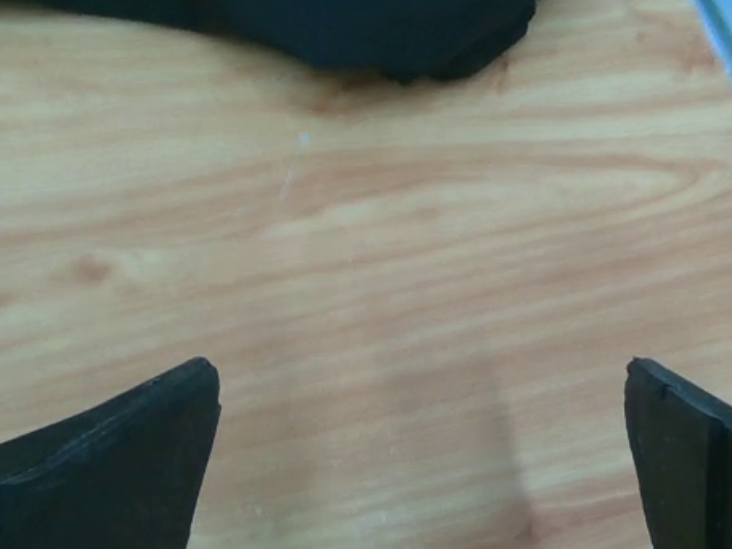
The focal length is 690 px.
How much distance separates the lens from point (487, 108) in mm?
266

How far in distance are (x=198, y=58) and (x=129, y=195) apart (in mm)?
61

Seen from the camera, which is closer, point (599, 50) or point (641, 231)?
point (641, 231)

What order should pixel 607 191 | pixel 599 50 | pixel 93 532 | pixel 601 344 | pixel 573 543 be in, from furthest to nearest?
pixel 599 50
pixel 607 191
pixel 601 344
pixel 573 543
pixel 93 532

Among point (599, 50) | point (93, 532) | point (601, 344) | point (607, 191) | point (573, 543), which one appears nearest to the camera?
point (93, 532)

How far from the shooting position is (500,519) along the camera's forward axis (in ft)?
0.669

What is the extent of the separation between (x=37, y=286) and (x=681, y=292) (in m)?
0.215

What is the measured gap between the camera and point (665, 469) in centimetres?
11.6

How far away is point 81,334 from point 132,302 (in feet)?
0.056

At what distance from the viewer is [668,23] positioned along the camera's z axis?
0.964 feet

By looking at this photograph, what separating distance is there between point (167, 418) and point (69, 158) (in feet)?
0.482

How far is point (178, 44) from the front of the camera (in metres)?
0.266

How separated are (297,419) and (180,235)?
0.073m

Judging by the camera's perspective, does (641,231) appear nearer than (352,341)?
No

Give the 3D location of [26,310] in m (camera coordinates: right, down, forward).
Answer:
(-0.101, 0.011, 0.220)

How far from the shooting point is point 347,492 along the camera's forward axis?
204mm

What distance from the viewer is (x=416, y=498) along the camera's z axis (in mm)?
205

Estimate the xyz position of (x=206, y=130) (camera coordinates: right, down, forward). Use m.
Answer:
(-0.055, -0.050, 0.252)

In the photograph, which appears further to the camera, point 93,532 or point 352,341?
point 352,341

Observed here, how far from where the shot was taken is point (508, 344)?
22.7 centimetres

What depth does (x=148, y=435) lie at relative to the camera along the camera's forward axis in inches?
4.68

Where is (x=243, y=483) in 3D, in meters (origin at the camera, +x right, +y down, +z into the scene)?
(-0.035, 0.061, 0.204)

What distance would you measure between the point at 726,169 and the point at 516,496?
0.526ft
